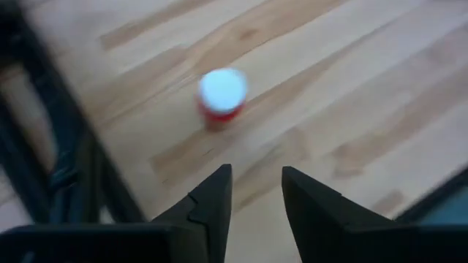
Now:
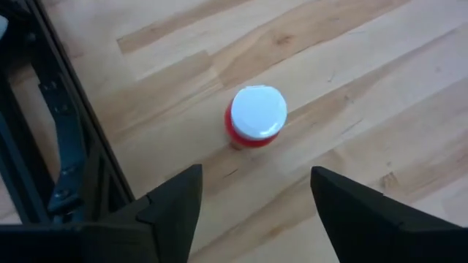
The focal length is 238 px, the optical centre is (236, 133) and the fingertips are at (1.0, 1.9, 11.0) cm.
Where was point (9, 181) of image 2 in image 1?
[8, 167]
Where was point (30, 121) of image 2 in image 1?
[19, 114]
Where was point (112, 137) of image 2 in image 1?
[100, 127]
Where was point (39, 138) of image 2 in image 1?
[29, 129]
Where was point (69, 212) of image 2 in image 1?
[71, 184]
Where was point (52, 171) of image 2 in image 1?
[43, 156]
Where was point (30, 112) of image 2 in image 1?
[19, 106]
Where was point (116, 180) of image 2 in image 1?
[107, 164]
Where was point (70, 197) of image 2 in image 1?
[71, 171]
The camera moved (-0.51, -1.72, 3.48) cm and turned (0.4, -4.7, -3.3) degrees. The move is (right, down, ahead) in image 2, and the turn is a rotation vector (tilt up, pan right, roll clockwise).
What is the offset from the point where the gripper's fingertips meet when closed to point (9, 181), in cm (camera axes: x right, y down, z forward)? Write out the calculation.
Same point in image 1: (8, 167)
Lens distortion: small
Without the rotation = (8, 167) rotated by (-0.4, 4.7, 3.3) degrees = (41, 155)
Parallax in x = 41 - 9 = 32 px
Pixels from centre = 41 - 236 = -195 px
Depth = (focal length · move right - pixels from centre · move ahead) / parallax = (238 · (-0.51) - (-195) · 3.48) / 32 = (-121.38 - (-678.6)) / 32 = 557.22 / 32 = 17.4 cm
Right of the camera ≈ -16.8 cm
Down from the camera ≈ 3.6 cm
From the fingertips = (right, down, depth) - fingertips = (-16.8, 3.6, 17.4) - (1.0, 1.9, 11.0) = (-17.8, 1.7, 6.4) cm
Would closing now pinch that exact spot? no
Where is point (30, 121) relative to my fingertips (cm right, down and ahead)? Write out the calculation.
Same point in image 1: (19, 114)
Lens distortion: small
Without the rotation = (19, 114) rotated by (-0.4, 4.7, 3.3) degrees = (54, 106)
Parallax in x = 54 - 30 = 24 px
Pixels from centre = 54 - 236 = -182 px
Depth = (focal length · move right - pixels from centre · move ahead) / parallax = (238 · (-0.51) - (-182) · 3.48) / 24 = (-121.38 - (-633.36)) / 24 = 511.98 / 24 = 21.3 cm
Right of the camera ≈ -18.7 cm
Down from the camera ≈ -1.1 cm
From the fingertips = (right, down, depth) - fingertips = (-18.7, -1.1, 21.3) - (1.0, 1.9, 11.0) = (-19.7, -3.0, 10.3) cm
Would closing now pinch that exact spot? no
